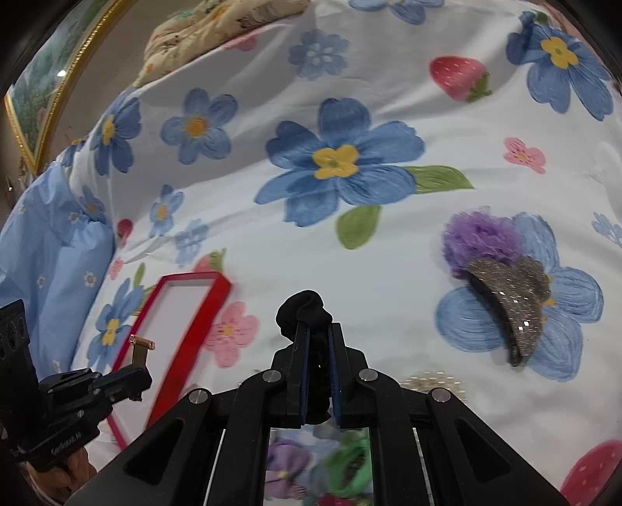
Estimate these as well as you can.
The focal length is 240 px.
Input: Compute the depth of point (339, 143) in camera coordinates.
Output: roughly 36.7 centimetres
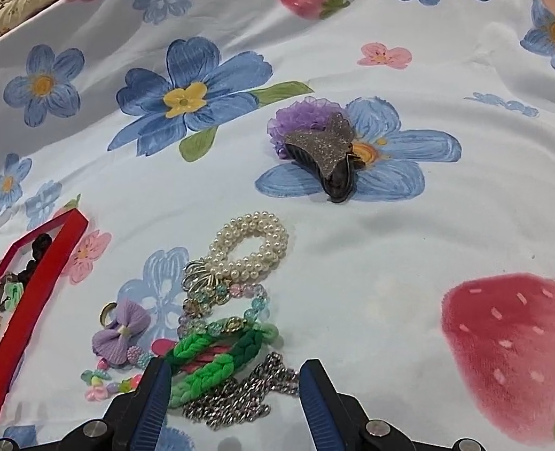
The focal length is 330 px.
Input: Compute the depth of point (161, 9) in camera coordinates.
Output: roughly 46.3 centimetres
